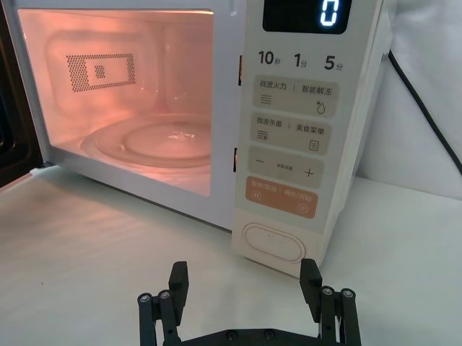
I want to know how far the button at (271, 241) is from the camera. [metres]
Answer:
0.249 metres
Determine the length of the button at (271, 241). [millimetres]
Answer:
57 millimetres
